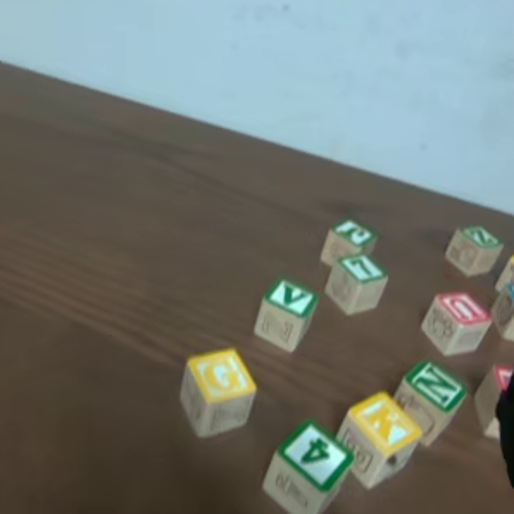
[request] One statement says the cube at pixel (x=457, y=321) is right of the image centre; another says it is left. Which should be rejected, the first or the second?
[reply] the second
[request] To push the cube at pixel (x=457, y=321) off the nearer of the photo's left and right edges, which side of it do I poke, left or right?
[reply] left
